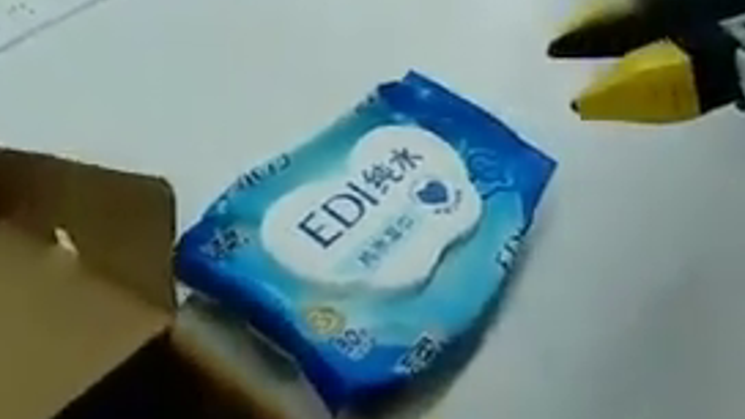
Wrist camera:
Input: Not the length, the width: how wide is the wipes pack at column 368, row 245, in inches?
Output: 4.5
